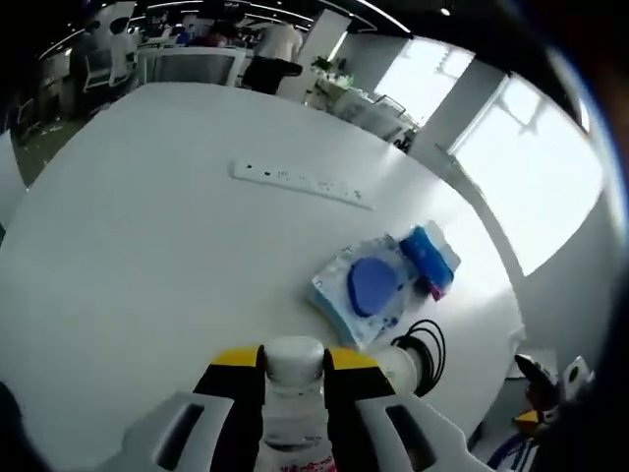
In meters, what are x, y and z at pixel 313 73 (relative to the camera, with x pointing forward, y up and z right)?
(2.145, 2.494, 0.134)

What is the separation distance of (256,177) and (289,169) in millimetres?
80

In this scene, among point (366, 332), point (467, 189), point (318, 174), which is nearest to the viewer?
point (366, 332)

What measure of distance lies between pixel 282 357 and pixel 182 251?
0.669 ft

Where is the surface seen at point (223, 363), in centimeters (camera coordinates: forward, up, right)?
(8.0, -5.1, -3.6)

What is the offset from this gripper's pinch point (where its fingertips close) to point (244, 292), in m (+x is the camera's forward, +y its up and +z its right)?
(0.110, 0.002, -0.067)

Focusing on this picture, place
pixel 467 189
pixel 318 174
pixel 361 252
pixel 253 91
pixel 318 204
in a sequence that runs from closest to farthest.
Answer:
pixel 361 252, pixel 318 204, pixel 318 174, pixel 253 91, pixel 467 189

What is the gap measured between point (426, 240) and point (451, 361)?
249 mm

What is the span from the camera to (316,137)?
530 millimetres

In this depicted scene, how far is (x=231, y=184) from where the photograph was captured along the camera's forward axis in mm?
316

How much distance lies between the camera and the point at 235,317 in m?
0.214

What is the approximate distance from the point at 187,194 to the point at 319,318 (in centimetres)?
26.0

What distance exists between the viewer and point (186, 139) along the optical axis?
0.339 m

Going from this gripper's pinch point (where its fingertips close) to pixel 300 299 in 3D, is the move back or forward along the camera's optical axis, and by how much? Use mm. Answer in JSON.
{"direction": "forward", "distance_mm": 131}

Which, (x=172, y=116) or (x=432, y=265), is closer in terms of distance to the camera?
(x=432, y=265)

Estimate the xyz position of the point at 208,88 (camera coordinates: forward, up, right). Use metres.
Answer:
(0.535, 0.594, -0.348)

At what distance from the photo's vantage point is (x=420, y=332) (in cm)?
29.7

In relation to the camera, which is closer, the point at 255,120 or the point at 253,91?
the point at 255,120

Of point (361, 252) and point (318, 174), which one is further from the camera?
point (318, 174)

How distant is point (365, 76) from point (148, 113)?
15.515ft

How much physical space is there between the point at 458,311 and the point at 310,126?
0.656m

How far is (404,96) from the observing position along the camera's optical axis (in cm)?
261.5

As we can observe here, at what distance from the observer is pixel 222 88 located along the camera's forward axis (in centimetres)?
57.1

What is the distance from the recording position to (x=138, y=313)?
168 millimetres

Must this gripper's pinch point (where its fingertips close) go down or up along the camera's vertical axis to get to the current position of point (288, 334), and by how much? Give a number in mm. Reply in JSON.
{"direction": "down", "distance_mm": 46}

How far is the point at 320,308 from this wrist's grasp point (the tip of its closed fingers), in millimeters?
132

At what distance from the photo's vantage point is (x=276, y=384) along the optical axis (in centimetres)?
8.9
